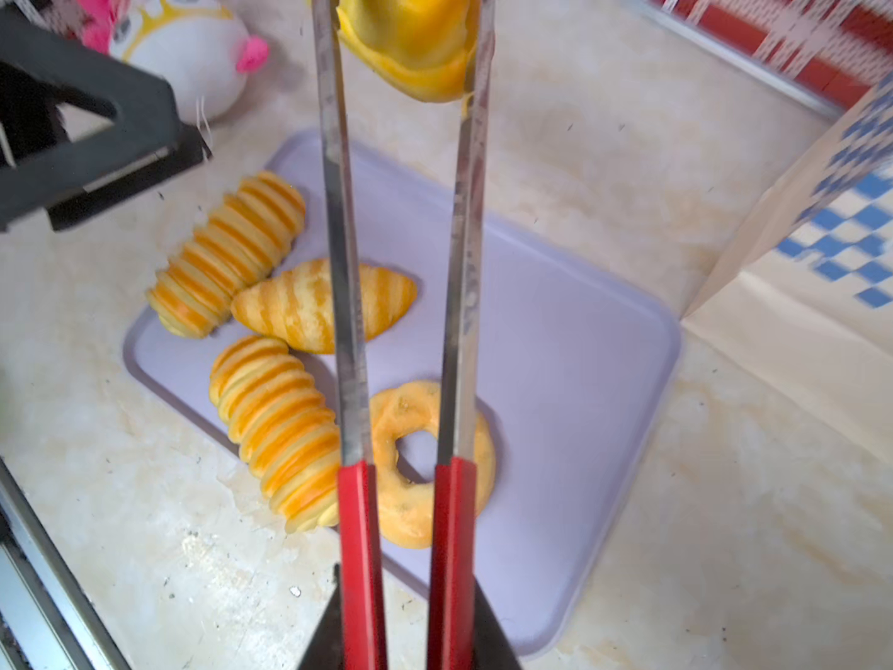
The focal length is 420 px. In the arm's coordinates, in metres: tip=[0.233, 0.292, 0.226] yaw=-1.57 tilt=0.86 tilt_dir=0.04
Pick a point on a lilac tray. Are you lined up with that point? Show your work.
Lilac tray: pixel (565, 366)
Where the gripper would land if lowered vertically: (401, 610)
Gap right in the picture ≈ 0.119 m
Gap up in the picture ≈ 0.138 m
Picture right, in the arm's axes = (cos(yaw), sin(yaw)) = (cos(-1.57), sin(-1.57)) = (0.001, -1.000)
Picture up, in the arm's axes = (-sin(yaw), cos(yaw)) = (1.000, 0.001)
Move = gap right × picture right + gap up × picture up = 0.119 × (0.001, -1.000) + 0.138 × (1.000, 0.001) = (0.138, -0.119) m
New position = tip + move = (0.233, 0.292) + (0.138, -0.119) = (0.371, 0.173) m
Length of the move = √(0.138² + (-0.119)²) = 0.182 m
Lined up (within 0.02 m)? 0.182 ≥ 0.02, so no
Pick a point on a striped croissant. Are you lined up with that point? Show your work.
Striped croissant: pixel (310, 304)
Where the gripper would land if lowered vertically: (401, 610)
Gap right in the picture ≈ -0.071 m
Gap up in the picture ≈ 0.168 m
Picture right, in the arm's axes = (cos(yaw), sin(yaw)) = (cos(-1.57), sin(-1.57)) = (0.001, -1.000)
Picture up, in the arm's axes = (-sin(yaw), cos(yaw)) = (1.000, 0.001)
Move = gap right × picture right + gap up × picture up = -0.071 × (0.001, -1.000) + 0.168 × (1.000, 0.001) = (0.168, 0.071) m
New position = tip + move = (0.233, 0.292) + (0.168, 0.071) = (0.401, 0.363) m
Length of the move = √(0.168² + 0.071²) = 0.182 m
Lined up (within 0.02 m)? 0.182 ≥ 0.02, so no
